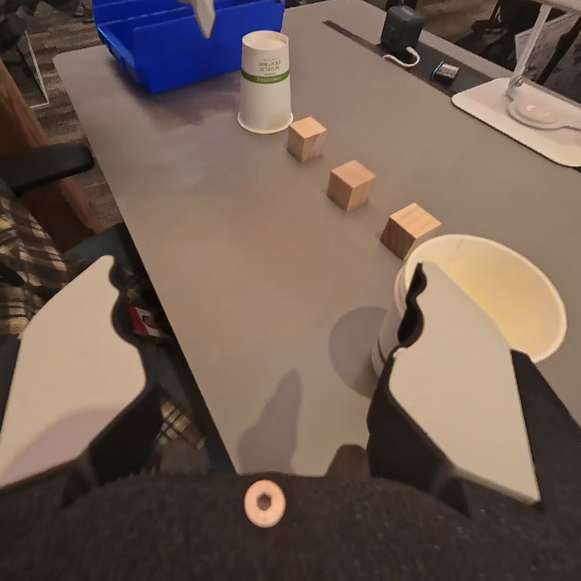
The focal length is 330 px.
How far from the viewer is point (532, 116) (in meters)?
0.539

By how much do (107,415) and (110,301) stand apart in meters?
0.039

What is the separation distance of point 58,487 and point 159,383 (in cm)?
41.0

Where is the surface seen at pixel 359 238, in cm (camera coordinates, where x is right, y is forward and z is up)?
(8.0, 39.3, 6.3)

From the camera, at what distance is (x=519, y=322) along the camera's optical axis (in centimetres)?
21.9

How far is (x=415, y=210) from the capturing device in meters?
0.368

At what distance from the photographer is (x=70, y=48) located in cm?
222.7

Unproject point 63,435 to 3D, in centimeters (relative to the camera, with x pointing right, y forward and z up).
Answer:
(-4.2, 6.0, -2.7)

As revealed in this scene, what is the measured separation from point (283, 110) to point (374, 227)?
0.238 m

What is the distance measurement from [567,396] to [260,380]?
266mm

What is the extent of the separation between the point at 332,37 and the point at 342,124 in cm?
34.0

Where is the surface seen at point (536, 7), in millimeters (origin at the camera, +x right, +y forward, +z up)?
(1221, 1680, 1420)

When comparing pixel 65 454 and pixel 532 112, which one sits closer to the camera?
pixel 65 454

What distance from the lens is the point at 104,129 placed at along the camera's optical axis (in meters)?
0.479

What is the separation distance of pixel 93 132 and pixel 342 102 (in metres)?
0.408

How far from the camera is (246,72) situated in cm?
43.8

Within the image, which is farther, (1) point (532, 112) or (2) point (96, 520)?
(1) point (532, 112)

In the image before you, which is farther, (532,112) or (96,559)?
(532,112)

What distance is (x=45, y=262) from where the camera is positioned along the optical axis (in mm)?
361

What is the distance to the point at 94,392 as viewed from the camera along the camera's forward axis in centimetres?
6.7

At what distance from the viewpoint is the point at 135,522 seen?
1.84 inches
